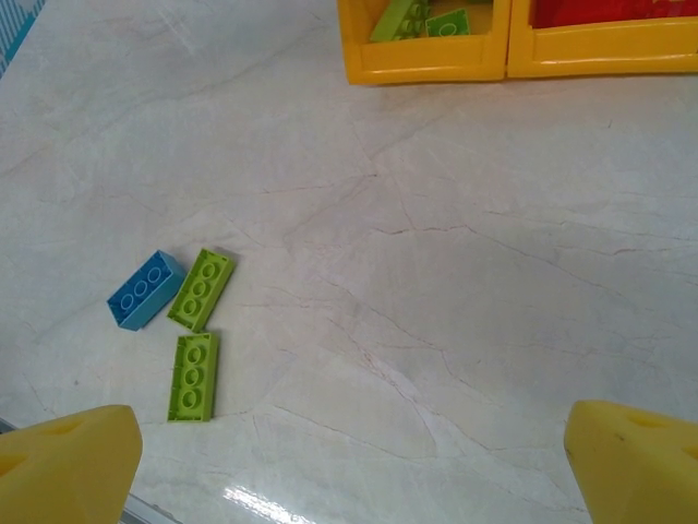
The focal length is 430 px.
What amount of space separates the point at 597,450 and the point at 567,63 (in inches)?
10.53

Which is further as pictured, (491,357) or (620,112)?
(620,112)

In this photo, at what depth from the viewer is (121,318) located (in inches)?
13.78

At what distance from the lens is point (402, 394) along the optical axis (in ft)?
0.888

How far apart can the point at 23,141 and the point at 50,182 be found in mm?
108

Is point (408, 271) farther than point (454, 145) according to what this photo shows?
No

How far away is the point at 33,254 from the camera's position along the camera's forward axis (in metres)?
0.453

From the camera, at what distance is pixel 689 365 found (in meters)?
0.224

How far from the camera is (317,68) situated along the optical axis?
0.395 metres

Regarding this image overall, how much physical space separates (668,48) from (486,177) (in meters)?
0.121

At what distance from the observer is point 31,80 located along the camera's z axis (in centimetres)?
58.8

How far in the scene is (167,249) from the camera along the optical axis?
386mm

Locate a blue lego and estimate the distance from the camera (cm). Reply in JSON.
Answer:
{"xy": [145, 287], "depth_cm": 35.7}

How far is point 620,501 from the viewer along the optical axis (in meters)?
0.077

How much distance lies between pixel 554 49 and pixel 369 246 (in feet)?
0.573

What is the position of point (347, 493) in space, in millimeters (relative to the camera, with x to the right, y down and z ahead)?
(2, 142, 262)

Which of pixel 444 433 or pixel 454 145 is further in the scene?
pixel 454 145

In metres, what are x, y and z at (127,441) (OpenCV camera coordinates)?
(-0.046, 0.037, 0.090)
